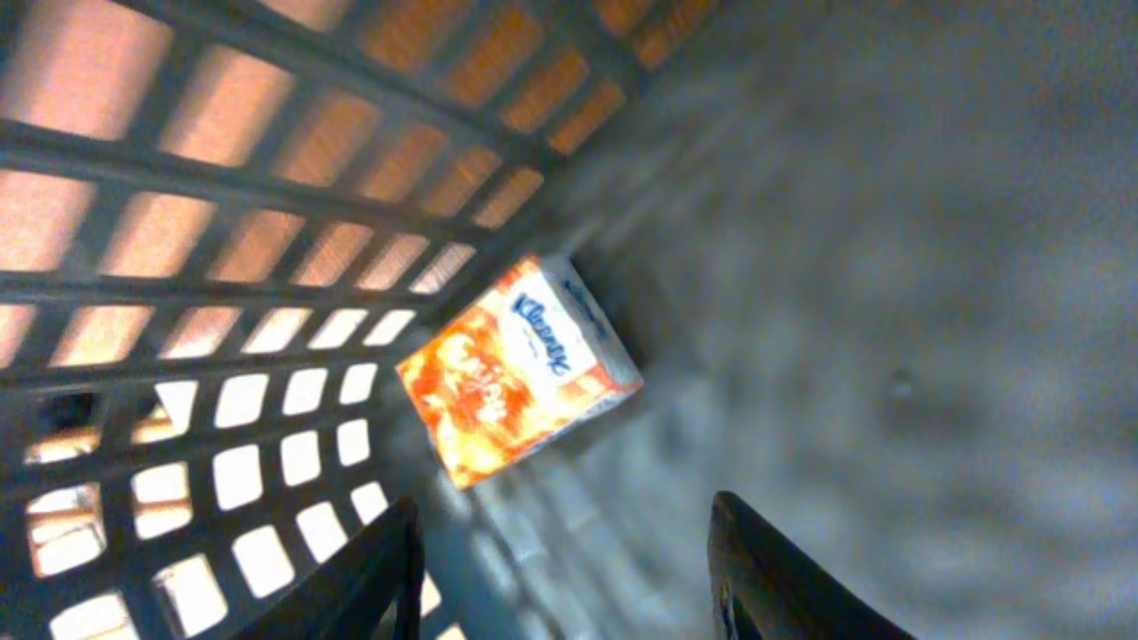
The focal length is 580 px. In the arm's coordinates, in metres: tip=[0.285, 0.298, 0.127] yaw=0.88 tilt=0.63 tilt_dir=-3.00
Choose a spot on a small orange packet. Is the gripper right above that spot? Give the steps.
Small orange packet: pixel (523, 370)
Going straight down, the gripper lands at: (722, 411)
Offset right in the image ≈ -0.057 m
Offset up in the image ≈ 0.013 m
Image right, in the arm's axes = (cos(yaw), sin(yaw)) = (cos(0.88), sin(0.88)) = (0.637, 0.771)
Image up, in the arm's axes = (-sin(yaw), cos(yaw)) = (-0.771, 0.637)
Move = offset right · image right + offset up · image up = -0.057 · (0.637, 0.771) + 0.013 · (-0.771, 0.637) = (-0.046, -0.036) m
Goal = tip + move = (0.285, 0.298) + (-0.046, -0.036) = (0.239, 0.262) m
Length of the move = √((-0.046)² + (-0.036)²) = 0.058 m
Lined up (within 0.02 m)? 0.058 ≥ 0.02, so no
